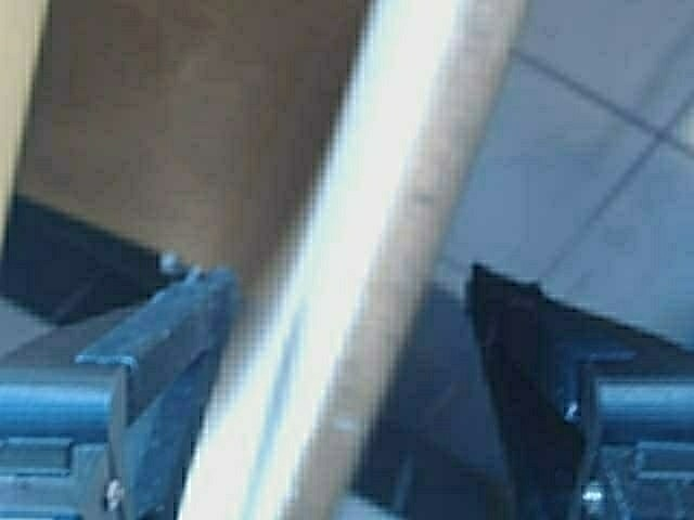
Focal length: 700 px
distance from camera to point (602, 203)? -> 0.858m.
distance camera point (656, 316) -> 0.927m.
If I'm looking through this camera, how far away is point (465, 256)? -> 0.925m.
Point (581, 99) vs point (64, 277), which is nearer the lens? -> Point (581, 99).
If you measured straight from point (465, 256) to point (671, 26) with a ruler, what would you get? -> 0.365m.
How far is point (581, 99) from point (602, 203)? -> 0.138m.
